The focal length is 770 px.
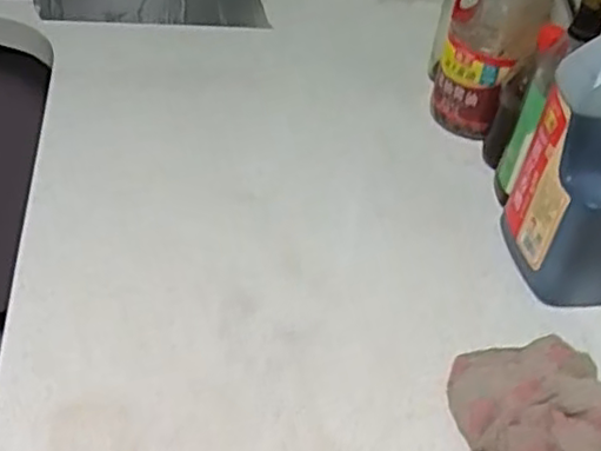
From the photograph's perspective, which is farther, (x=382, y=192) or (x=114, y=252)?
(x=382, y=192)

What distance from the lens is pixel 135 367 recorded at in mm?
650

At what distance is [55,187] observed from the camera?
851mm

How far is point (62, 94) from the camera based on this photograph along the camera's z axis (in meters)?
1.01

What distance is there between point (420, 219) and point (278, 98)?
29.0 centimetres

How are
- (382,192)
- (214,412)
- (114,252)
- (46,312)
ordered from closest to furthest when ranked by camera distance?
(214,412) < (46,312) < (114,252) < (382,192)

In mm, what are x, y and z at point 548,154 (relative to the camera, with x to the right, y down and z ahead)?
(236, -67, 723)

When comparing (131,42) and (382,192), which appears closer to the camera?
(382,192)

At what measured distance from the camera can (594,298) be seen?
30.15 inches

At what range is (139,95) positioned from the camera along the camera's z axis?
3.339 feet

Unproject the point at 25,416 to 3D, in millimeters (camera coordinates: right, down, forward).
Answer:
(-216, 149, 610)

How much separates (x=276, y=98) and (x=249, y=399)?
51.1cm

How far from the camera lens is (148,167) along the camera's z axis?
896 mm

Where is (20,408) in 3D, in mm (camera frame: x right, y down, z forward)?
(-222, 145, 618)

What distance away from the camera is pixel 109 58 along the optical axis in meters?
1.08

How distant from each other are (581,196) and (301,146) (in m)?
0.36

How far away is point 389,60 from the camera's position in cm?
113.4

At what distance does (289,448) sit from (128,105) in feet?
1.82

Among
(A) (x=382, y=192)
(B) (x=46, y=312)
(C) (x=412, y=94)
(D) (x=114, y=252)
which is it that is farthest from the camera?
(C) (x=412, y=94)

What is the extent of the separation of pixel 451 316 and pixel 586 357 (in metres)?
0.13

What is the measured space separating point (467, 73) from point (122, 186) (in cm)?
43.2

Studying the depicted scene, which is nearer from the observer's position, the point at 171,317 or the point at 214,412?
the point at 214,412

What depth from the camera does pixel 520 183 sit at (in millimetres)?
795
